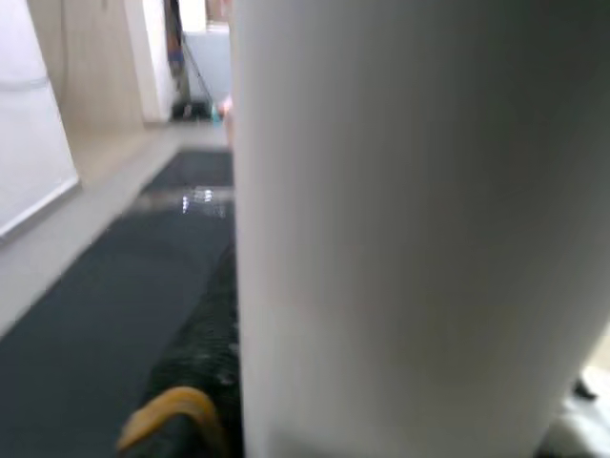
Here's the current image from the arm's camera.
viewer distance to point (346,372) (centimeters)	5.3
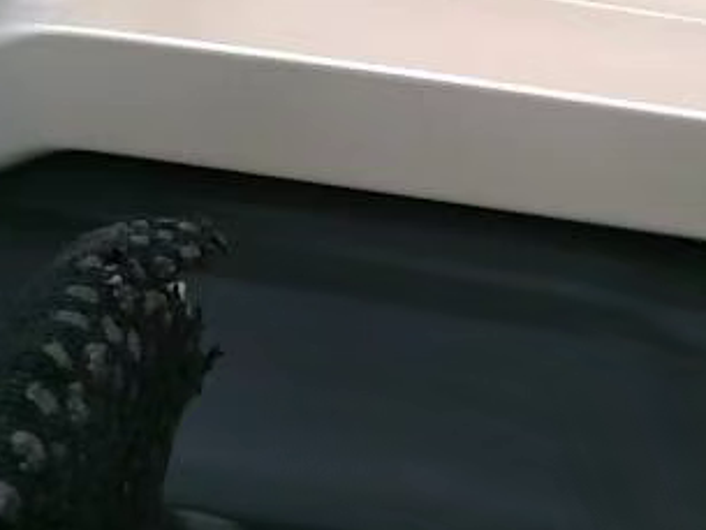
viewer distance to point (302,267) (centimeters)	19.1
